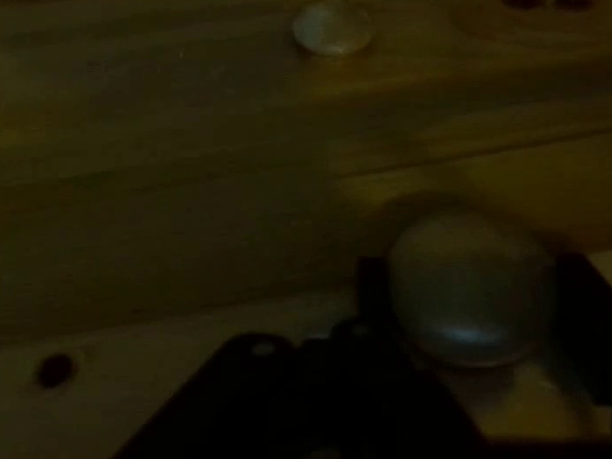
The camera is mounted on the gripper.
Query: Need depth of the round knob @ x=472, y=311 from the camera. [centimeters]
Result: 16.1 centimeters
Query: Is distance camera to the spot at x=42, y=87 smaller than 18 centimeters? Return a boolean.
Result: false
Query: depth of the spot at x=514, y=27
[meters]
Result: 0.362 meters
